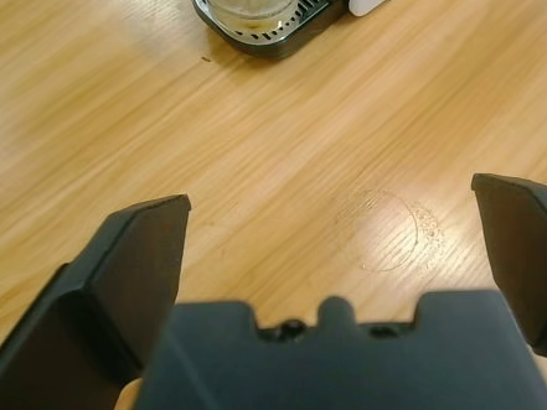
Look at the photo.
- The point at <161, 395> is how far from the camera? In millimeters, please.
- About 48 mm.
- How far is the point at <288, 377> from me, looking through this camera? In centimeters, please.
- 4.7 cm, roughly.
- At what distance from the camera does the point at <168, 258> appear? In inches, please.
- Maybe 4.3 in.
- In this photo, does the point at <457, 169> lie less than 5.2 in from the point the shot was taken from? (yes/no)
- No.
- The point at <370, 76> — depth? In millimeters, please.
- I'd say 286 mm.
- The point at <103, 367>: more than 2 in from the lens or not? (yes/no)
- Yes.
